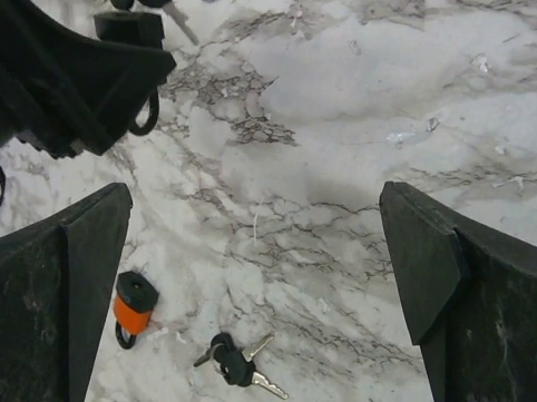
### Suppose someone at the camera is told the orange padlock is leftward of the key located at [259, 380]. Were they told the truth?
Yes.

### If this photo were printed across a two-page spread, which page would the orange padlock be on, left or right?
Left.

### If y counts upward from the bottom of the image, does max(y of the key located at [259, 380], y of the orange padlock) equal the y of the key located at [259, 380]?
No.

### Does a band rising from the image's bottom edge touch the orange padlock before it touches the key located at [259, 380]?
No.

